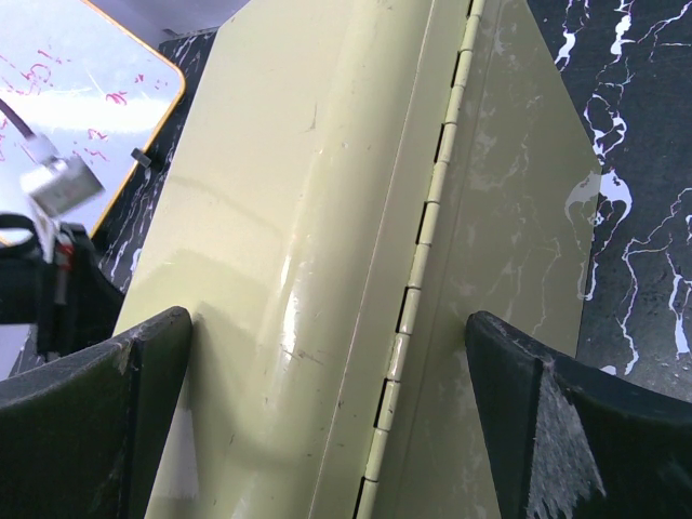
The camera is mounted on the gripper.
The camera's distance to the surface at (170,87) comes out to 63 centimeters.
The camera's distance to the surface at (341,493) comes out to 11 centimeters.
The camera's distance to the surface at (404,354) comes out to 12 centimeters.
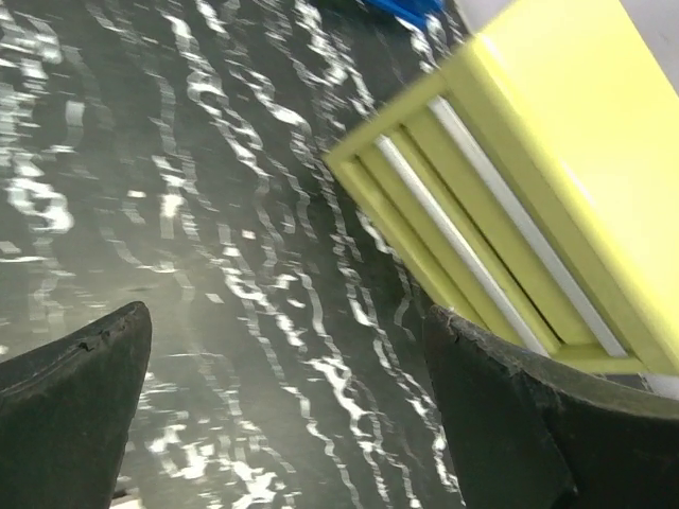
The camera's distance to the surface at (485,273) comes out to 40 centimeters.
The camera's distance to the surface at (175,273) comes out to 33 centimeters.
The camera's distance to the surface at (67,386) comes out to 9 centimeters.
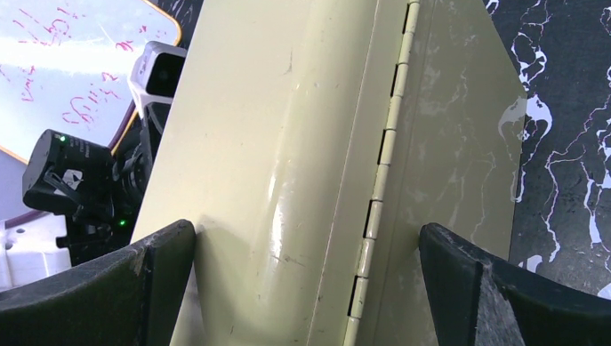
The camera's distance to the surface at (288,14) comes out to 15 centimeters.
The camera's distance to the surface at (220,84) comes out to 18 centimeters.
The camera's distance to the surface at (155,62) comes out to 35 centimeters.
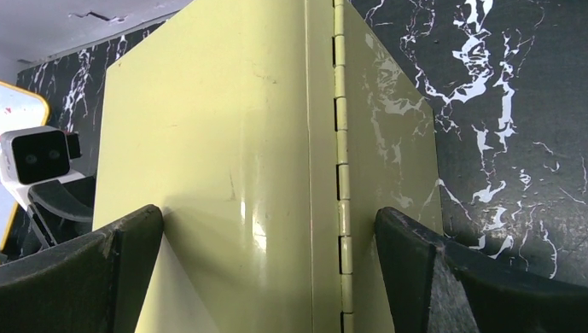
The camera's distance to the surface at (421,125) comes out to 24 centimeters.
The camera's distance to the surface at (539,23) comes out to 26 centimeters.
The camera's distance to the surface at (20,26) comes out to 62 centimeters.
